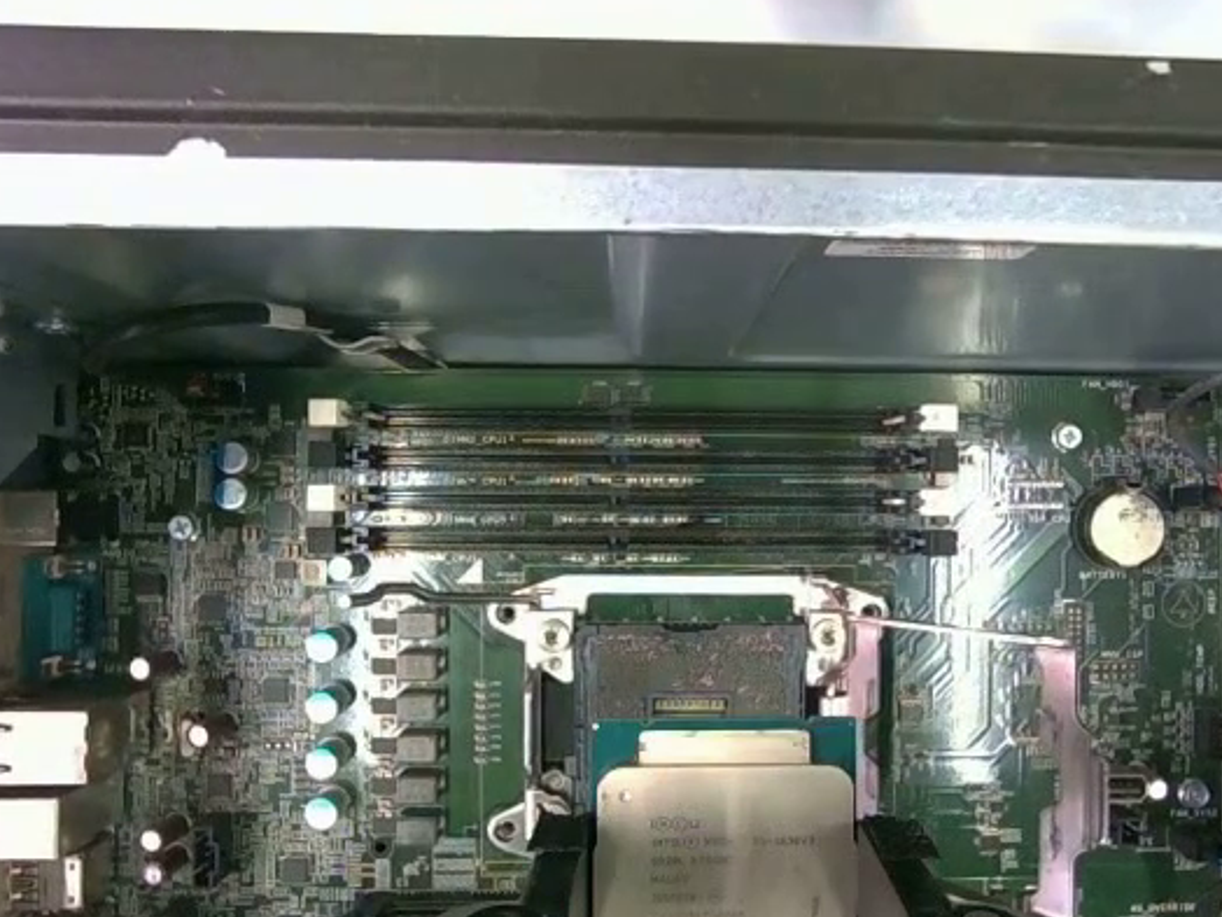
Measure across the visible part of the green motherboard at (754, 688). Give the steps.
Physical size ≈ 28.4 cm
Opposite edges: (139, 706), (1221, 675)
Size in pixels = √((1221 − 139)² + (706 − 675)²) = 1082 px
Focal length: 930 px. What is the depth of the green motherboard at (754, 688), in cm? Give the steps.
Depth = focal length × physical size / size in pixels = 930 × 28.4 / 1082 = 24.4 cm
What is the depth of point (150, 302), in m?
0.177
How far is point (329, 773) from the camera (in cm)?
22.9
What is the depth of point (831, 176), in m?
0.091
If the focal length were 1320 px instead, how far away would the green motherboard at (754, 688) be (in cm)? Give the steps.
Depth = focal length × physical size / size in pixels = 1320 × 28.4 / 1082 = 34.6 cm
